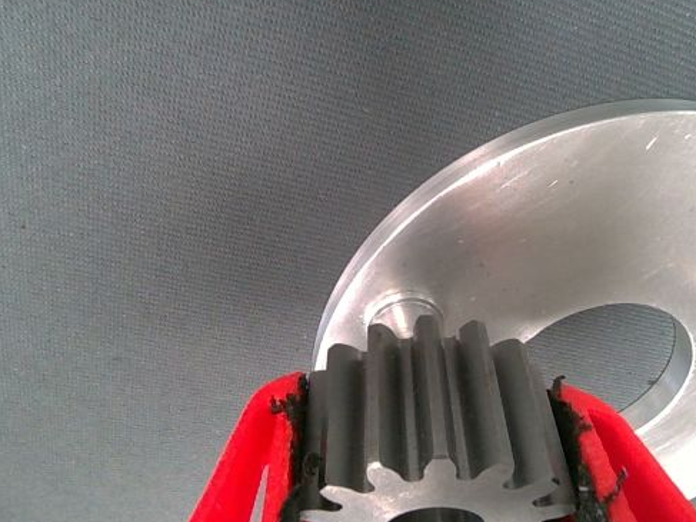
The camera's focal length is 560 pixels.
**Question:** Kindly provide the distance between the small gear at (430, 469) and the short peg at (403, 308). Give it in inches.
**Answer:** 1.9

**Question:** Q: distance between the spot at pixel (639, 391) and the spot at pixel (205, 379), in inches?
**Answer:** 4.5

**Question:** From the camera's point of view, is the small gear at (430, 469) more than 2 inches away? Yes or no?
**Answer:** Yes.

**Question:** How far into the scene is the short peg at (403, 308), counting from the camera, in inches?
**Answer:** 4.6

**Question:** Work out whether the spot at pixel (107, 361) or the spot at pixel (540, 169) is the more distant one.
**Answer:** spot at pixel (107, 361)

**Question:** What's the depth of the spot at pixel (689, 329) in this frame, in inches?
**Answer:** 5.0

